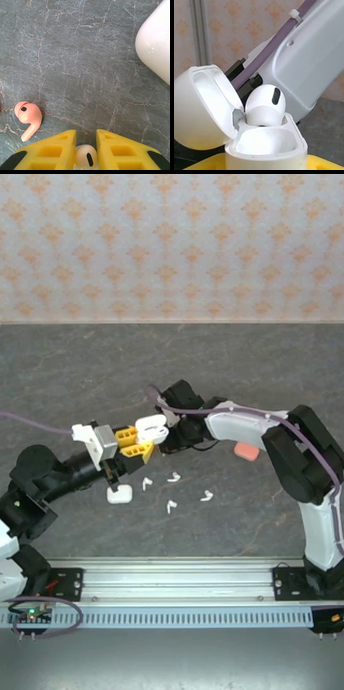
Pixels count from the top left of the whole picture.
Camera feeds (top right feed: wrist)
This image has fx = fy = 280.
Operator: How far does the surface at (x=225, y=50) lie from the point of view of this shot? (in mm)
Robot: 925 mm
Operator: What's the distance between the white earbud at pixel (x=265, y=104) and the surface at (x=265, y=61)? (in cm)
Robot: 13.4 cm
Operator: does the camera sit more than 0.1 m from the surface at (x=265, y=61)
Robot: Yes
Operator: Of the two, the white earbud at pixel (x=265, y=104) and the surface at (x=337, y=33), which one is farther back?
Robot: The surface at (x=337, y=33)
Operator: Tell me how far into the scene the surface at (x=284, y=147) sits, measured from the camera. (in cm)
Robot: 7.3 cm
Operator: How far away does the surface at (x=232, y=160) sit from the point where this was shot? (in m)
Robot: 0.067 m
